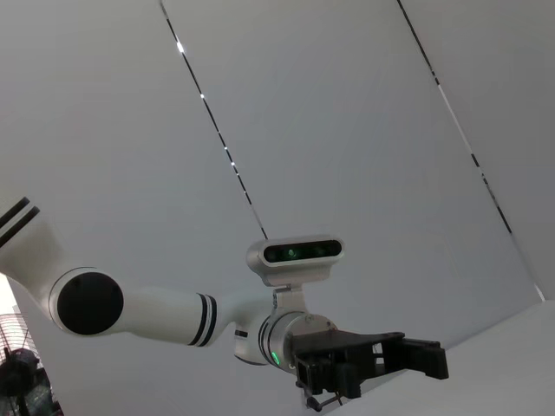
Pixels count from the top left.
Query: In this picture, how far from the camera is the spot at (451, 262)?
Result: 924 millimeters.
Query: Guess how far the spot at (449, 117) is from the lens.
Result: 931 millimeters.
Query: i need the depth for the spot at (197, 128)
Result: 897 millimeters.
Query: Quick one: depth of the spot at (339, 87)?
Result: 920 millimeters.
